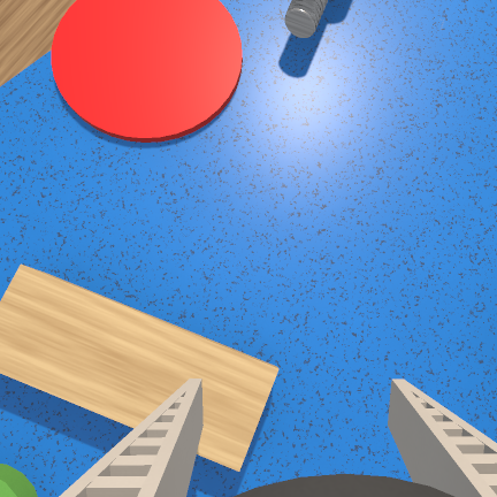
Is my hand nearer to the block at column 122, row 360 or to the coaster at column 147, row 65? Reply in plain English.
For the block at column 122, row 360 versus the coaster at column 147, row 65, the item nearer the tool tip is the block.
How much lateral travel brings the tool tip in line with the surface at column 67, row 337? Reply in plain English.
Centering the tool tip on the surface at column 67, row 337 calls for a sideways translation of 8.5 cm to the left.
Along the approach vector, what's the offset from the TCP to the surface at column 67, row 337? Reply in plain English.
Along the tool axis, the surface at column 67, row 337 sits beyond the tool tip by 2.8 cm.
